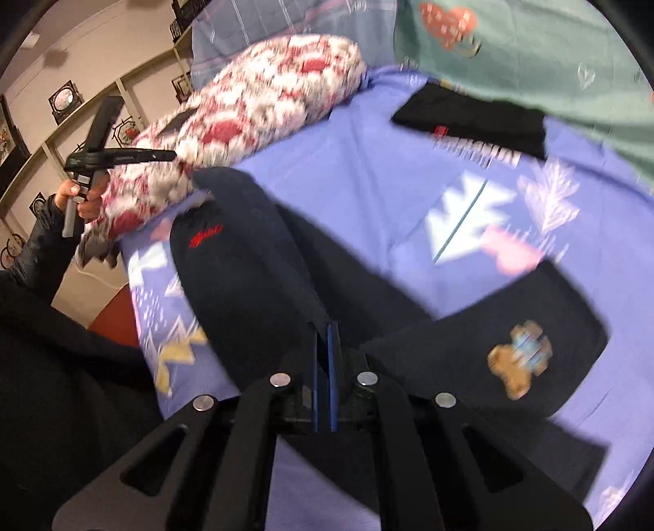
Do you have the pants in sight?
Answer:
yes
